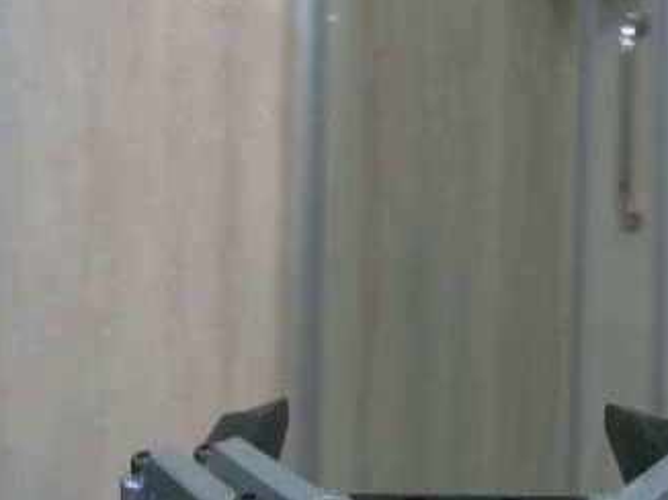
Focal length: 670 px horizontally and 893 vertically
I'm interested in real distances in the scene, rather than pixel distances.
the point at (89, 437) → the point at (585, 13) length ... 58.3 centimeters.
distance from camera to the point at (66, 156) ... 67.2 centimeters.
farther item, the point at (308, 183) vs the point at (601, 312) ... The point at (308, 183).
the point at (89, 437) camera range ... 70.5 centimeters.
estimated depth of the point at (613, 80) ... 59.2 centimeters.
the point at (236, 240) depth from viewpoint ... 82.2 centimeters.
